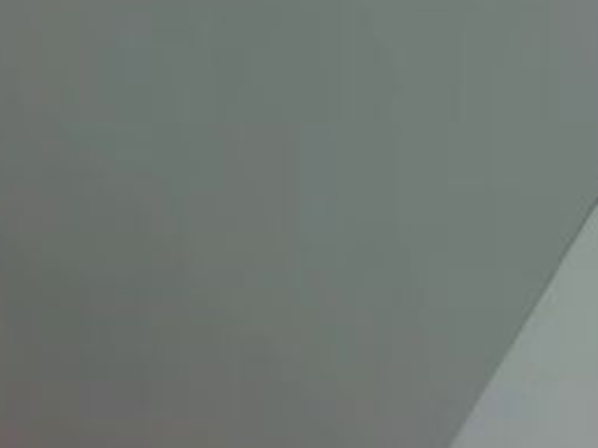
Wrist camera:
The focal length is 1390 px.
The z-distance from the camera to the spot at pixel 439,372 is 27.9 in.
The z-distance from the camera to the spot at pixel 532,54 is 27.0 in.
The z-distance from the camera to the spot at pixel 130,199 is 24.5 in.
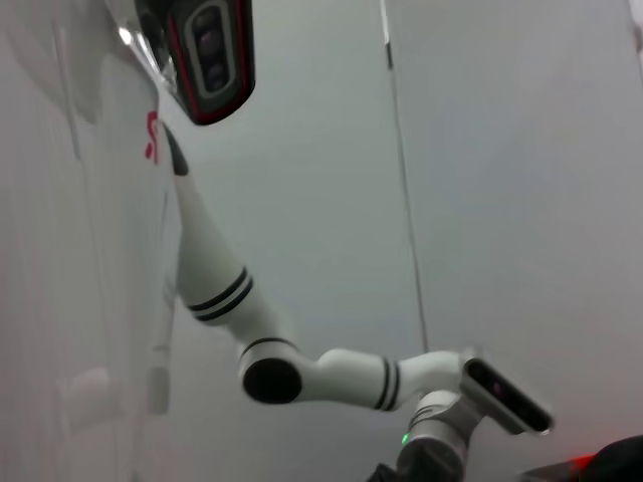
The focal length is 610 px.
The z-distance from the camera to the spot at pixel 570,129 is 36.2 in.
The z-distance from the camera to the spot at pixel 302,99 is 35.4 in.
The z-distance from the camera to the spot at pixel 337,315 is 32.9 in.
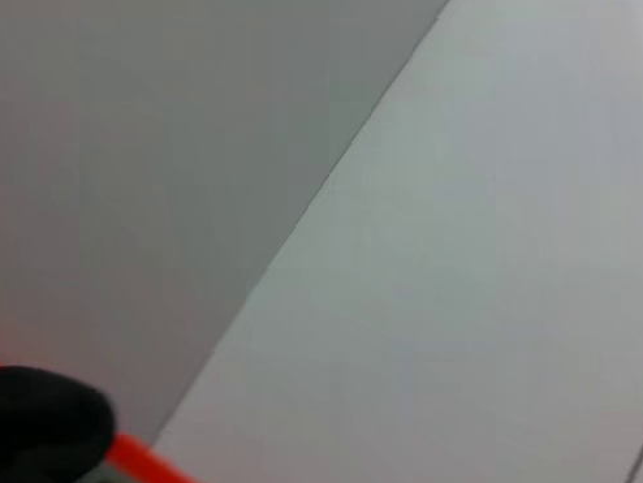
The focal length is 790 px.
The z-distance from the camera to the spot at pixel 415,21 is 31.8 in.
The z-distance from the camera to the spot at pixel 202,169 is 27.6 in.
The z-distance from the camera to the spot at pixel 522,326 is 24.2 in.
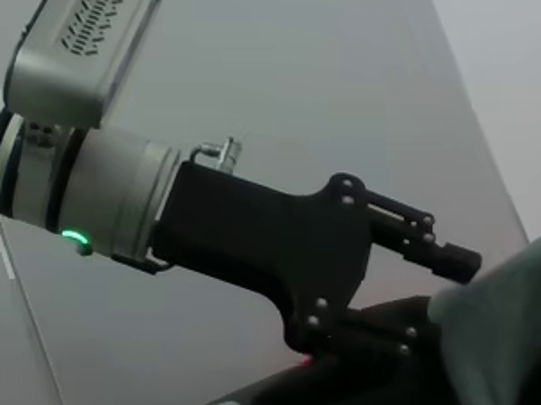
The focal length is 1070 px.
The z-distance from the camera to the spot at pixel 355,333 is 18.6 in.
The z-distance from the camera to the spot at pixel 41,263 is 29.1 in.
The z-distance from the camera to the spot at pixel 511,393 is 18.6 in.
